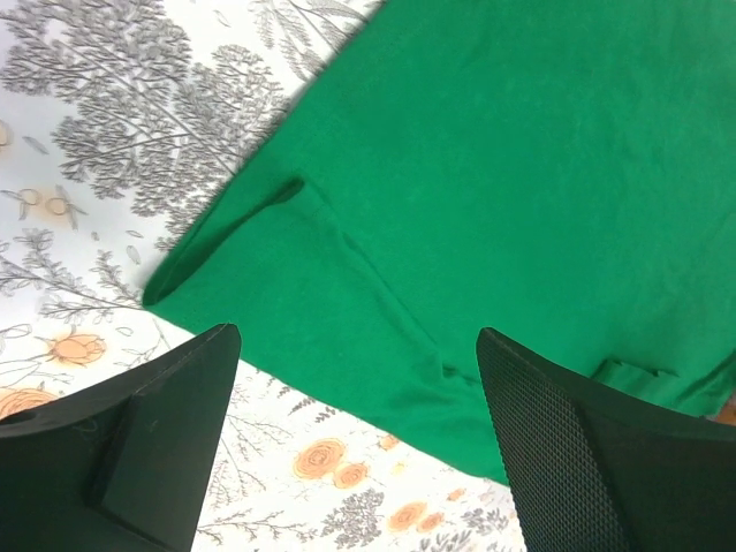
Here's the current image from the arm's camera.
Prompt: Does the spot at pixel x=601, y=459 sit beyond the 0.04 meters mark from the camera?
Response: Yes

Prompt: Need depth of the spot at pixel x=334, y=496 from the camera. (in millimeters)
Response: 337 millimeters

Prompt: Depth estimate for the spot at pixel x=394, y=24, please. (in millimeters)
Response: 188 millimeters

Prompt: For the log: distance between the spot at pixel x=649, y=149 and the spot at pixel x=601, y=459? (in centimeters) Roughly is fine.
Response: 29 centimeters

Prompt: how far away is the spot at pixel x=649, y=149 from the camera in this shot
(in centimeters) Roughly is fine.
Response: 30 centimeters

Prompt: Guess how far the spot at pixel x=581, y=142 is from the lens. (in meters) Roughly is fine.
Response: 0.27 meters

